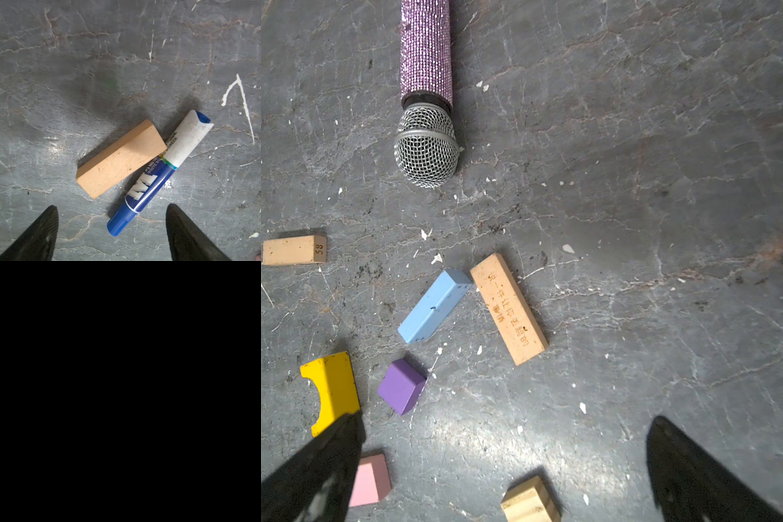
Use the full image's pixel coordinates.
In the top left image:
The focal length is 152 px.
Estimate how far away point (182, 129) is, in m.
0.123
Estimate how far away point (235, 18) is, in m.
0.111
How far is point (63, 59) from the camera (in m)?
0.108
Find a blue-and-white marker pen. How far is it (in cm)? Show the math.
Location: (158, 171)
Endpoints: (111, 234), (204, 114)
Span in pixels = √((204 − 111)² + (234 − 114)²) = 152 px
Physical span ≈ 13.1 cm
Distance = focal length × physical span ÷ span in pixels = 152 × 13.1 ÷ 152 = 13.1 cm
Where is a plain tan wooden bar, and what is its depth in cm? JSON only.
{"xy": [121, 159], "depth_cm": 12.3}
